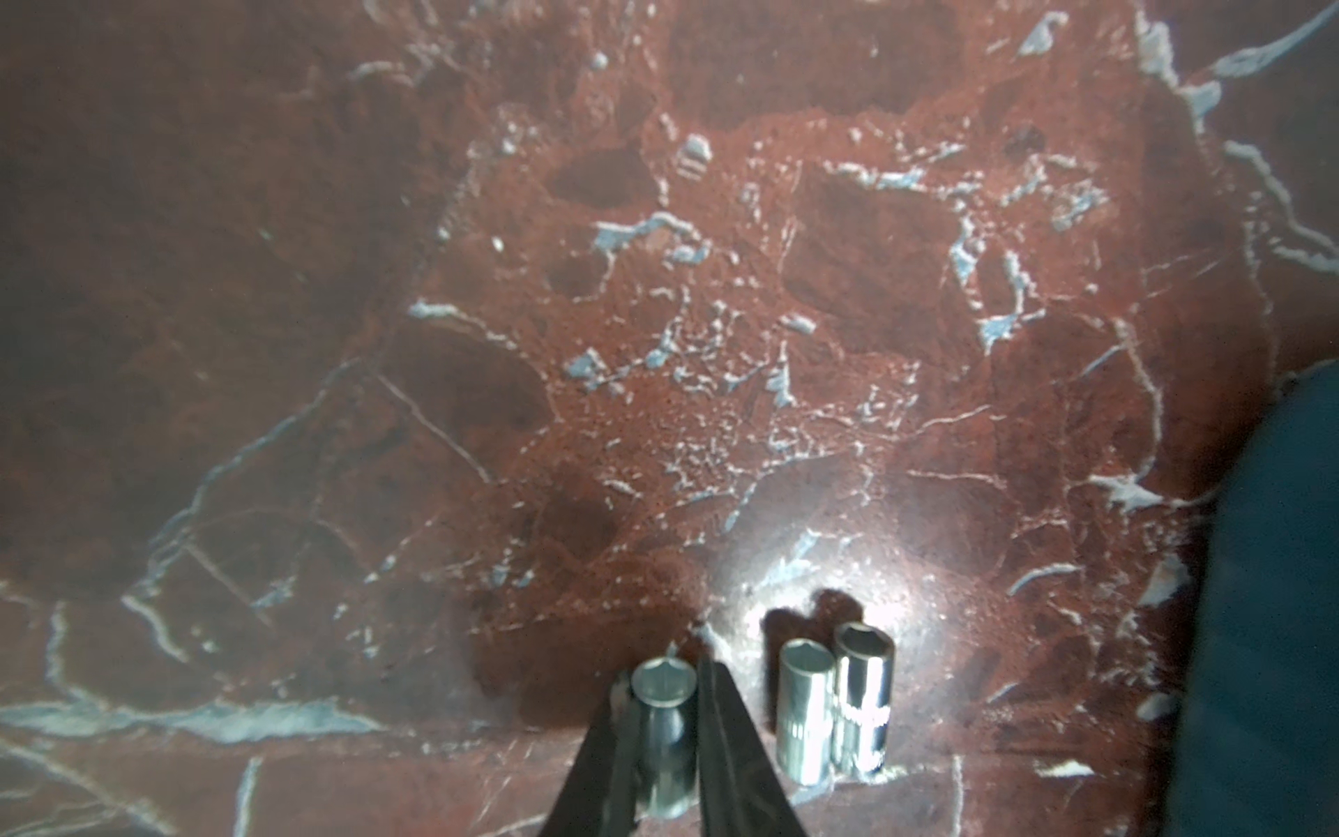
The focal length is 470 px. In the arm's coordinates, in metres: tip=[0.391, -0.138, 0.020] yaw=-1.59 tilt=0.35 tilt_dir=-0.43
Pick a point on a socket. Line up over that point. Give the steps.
Socket: pixel (662, 739)
Going straight down, the gripper lands at: (669, 682)
Gap right in the image ≈ -0.003 m
Gap up in the image ≈ -0.005 m
Image right, in the arm's axes = (cos(yaw), sin(yaw)) = (cos(-1.59), sin(-1.59)) = (-0.019, -1.000)
Image up, in the arm's axes = (-sin(yaw), cos(yaw)) = (1.000, -0.019)
Move = gap right * image right + gap up * image up = -0.003 * (-0.019, -1.000) + (-0.005) * (1.000, -0.019) = (-0.005, 0.003) m
New position = tip + move = (0.391, -0.138) + (-0.005, 0.003) = (0.386, -0.135) m
Length of the move = sqrt((-0.005)^2 + 0.003^2) = 0.006 m
Lined up already (within 0.02 m)? 0.006 < 0.02, so yes
